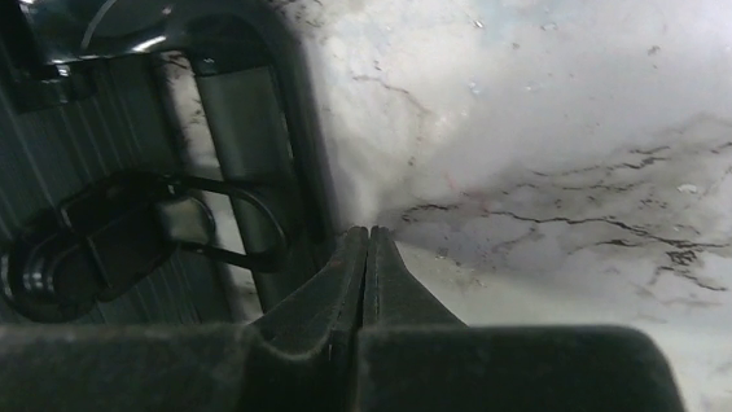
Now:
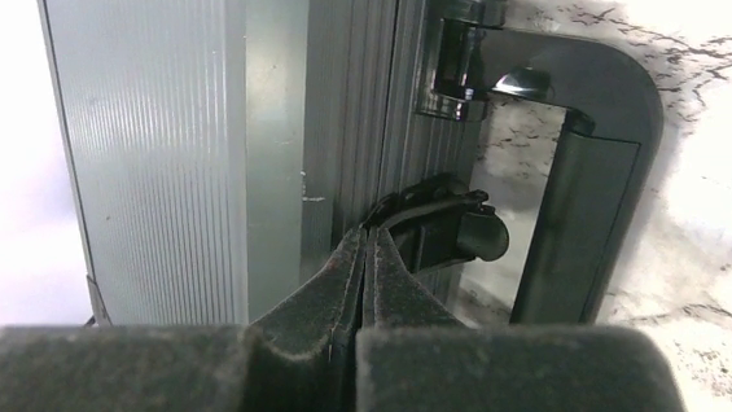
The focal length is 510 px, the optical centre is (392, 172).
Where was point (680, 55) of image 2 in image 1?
out of view
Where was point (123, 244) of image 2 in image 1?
out of view
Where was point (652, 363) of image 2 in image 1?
on the gripper
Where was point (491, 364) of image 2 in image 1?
on the gripper
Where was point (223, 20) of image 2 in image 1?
out of view
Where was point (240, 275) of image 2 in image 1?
out of view
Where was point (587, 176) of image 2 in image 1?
[236, 117]
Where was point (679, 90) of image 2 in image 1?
out of view
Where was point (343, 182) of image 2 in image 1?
out of view
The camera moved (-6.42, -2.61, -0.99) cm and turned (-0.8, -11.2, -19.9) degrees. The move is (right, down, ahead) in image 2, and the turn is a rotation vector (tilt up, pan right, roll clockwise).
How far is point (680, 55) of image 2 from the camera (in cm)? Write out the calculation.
In image 1: out of view, so can't triangulate
Depth ≈ 14.2 cm
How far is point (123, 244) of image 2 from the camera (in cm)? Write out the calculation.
In image 1: out of view, so can't triangulate
Depth ≈ 24.4 cm
